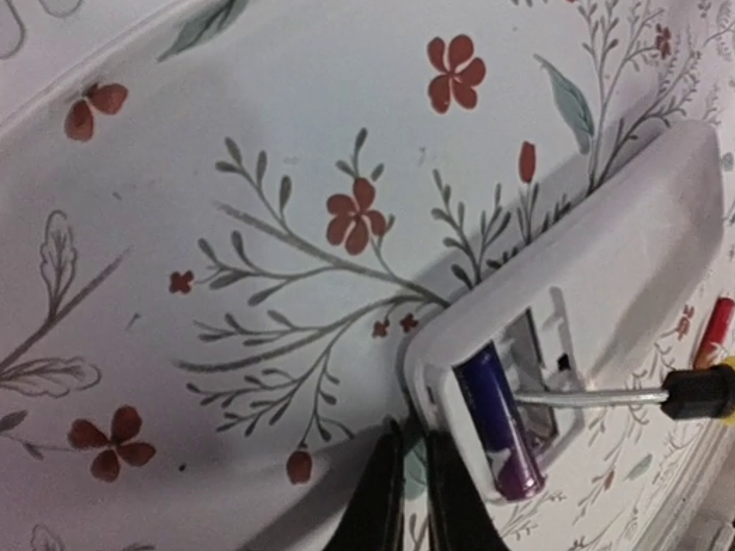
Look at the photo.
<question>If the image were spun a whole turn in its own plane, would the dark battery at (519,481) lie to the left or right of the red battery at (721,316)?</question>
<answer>Left</answer>
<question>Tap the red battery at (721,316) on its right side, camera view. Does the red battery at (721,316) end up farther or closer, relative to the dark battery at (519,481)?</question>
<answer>Closer</answer>
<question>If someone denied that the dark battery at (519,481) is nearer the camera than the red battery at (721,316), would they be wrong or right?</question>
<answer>Wrong</answer>
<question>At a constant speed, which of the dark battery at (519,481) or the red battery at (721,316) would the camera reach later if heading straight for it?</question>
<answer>The red battery</answer>
